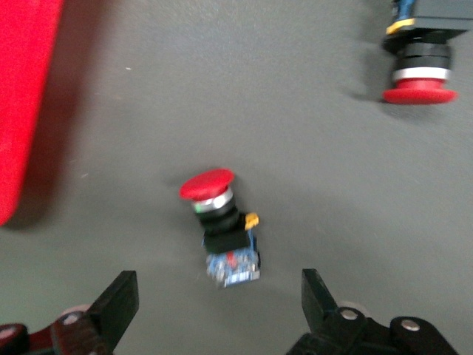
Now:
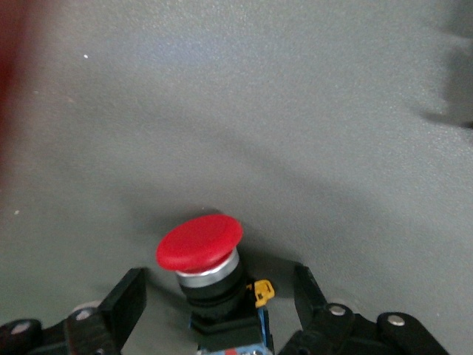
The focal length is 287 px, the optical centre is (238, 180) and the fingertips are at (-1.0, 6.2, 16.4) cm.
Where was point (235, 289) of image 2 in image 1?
[231, 213]
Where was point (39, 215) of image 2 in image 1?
[99, 177]
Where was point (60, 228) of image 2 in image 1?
[113, 185]
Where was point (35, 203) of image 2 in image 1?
[96, 168]
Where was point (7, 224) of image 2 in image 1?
[78, 184]
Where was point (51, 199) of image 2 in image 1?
[107, 165]
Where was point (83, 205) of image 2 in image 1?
[128, 168]
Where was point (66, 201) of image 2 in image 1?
[116, 165]
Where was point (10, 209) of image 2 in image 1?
[80, 173]
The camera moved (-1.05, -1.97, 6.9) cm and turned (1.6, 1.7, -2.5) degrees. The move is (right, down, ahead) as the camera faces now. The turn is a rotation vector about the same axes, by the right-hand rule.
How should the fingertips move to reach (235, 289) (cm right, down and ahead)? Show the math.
In image 1: (231, 213)
Lens distortion: small
Corrected for the turn = (231, 213) rotated by (-1.6, -1.7, 2.5) degrees = (221, 221)
Shift in y = 221 − 289 = -68 px
Pixels from centre = 221 − 180 = 41 px
Depth = (focal length × move down − pixels from centre × move ahead) / shift = (287 × (-1.97) − 41 × 6.9) / (-68) = (-565.39 − 282.9) / (-68) = -848.29 / (-68) = 12.5 cm
Right of the camera = (x − centre x) × depth / focal length = (235 − 238) × 12.5 / 287 = -0.1 cm
Down from the camera = (y − centre y) × depth / focal length = (289 − 180) × 12.5 / 287 = 4.7 cm
Offset = (right, down, depth) − fingertips = (-0.1, 4.7, 12.5) − (-1.0, 6.2, 16.4) = (0.9, -1.5, -3.9) cm
Between the fingers? no
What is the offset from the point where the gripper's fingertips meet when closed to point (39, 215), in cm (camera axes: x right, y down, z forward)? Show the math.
In image 1: (99, 177)
Lens distortion: small
Corrected for the turn = (99, 177) rotated by (-1.6, -1.7, 2.5) degrees = (88, 179)
Shift in x = 88 − 39 = 49 px
Pixels from centre = 88 − 238 = -150 px
Depth = (focal length × move right − pixels from centre × move ahead) / shift = (287 × (-1.05) − (-150) × 6.9) / 49 = (-301.35 − (-1035)) / 49 = 733.65 / 49 = 15.0 cm
Right of the camera = (x − centre x) × depth / focal length = (39 − 238) × 15.0 / 287 = -10.4 cm
Down from the camera = (y − centre y) × depth / focal length = (215 − 180) × 15.0 / 287 = 1.8 cm
Offset = (right, down, depth) − fingertips = (-10.4, 1.8, 15.0) − (-1.0, 6.2, 16.4) = (-9.4, -4.4, -1.4) cm
Between the fingers? no
